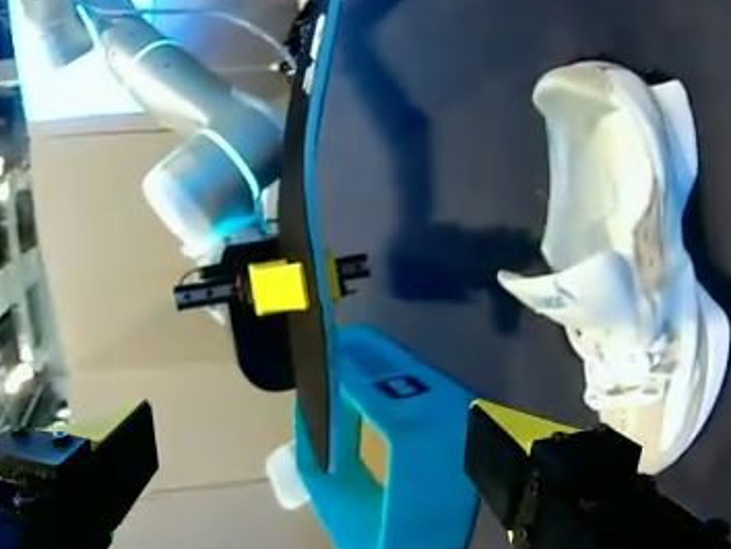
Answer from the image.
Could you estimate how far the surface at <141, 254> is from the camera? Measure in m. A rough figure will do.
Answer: Around 2.17 m
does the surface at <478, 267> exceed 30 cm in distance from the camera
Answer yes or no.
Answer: Yes
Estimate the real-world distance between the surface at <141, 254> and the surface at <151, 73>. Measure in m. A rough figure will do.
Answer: Around 1.98 m
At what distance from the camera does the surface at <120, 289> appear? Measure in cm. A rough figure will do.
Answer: Around 219 cm
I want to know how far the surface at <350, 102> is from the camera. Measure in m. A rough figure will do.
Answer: Around 0.78 m
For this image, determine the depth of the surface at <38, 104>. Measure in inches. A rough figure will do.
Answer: Around 56 in
